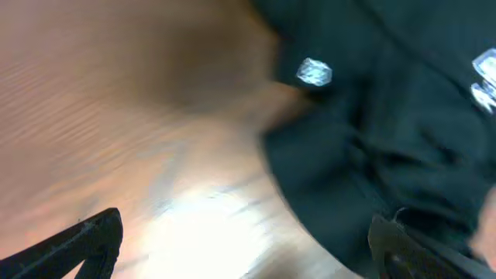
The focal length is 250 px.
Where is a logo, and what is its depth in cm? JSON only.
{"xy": [314, 74], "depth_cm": 19.9}
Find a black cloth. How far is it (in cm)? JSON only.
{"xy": [398, 129], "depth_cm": 18.9}
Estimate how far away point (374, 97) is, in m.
0.194
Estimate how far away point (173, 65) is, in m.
0.211
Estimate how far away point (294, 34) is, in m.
0.194
